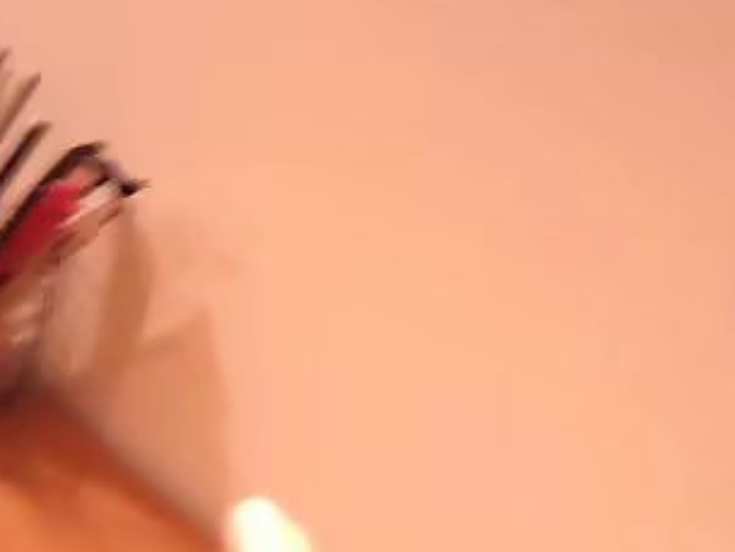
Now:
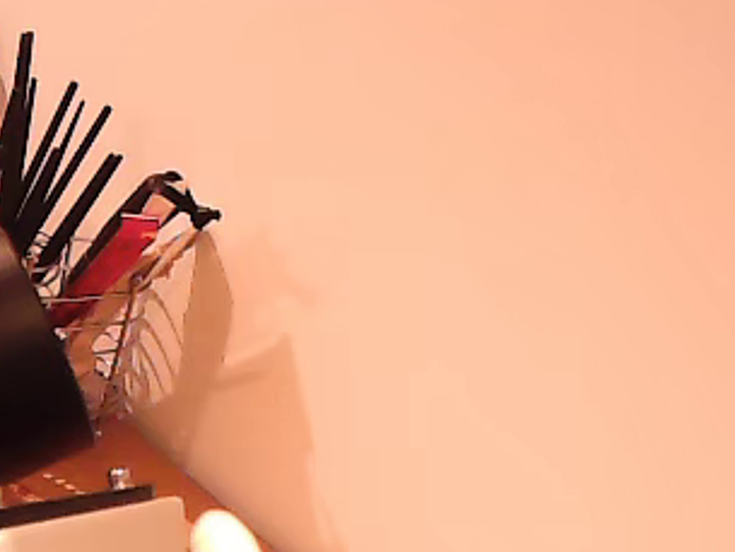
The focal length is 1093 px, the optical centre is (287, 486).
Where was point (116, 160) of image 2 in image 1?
[43, 129]
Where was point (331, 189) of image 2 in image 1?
[254, 166]
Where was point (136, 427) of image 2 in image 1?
[53, 396]
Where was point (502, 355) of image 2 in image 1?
[416, 330]
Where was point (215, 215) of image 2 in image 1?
[142, 185]
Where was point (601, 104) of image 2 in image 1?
[511, 93]
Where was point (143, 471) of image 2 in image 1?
[59, 439]
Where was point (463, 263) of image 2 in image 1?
[381, 242]
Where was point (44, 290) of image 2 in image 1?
out of view
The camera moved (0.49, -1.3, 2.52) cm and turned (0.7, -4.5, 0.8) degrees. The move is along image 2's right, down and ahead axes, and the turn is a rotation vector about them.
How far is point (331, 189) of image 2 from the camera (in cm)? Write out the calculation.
Match in image 1: (254, 166)
Lens distortion: small
With the camera's turn undone = (254, 166) rotated by (-0.7, 4.5, -0.8) degrees = (335, 180)
Parallax in y = 180 − 189 = -9 px, too small to triangulate
Depth ≈ 70.9 cm
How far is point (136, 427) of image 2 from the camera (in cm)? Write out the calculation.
Match in image 1: (53, 396)
Lens distortion: small
With the camera's turn undone = (53, 396) rotated by (-0.7, 4.5, -0.8) degrees = (141, 413)
Parallax in y = 413 − 427 = -14 px
Pixels from centre = 413 − 486 = -73 px
Depth = (focal length × move down − pixels from centre × move ahead) / parallax = (1093 × (-1.3) − (-73) × 2.52) / (-14) = (-1420.9 − (-183.96)) / (-14) = -1236.94 / (-14) = 88.4 cm
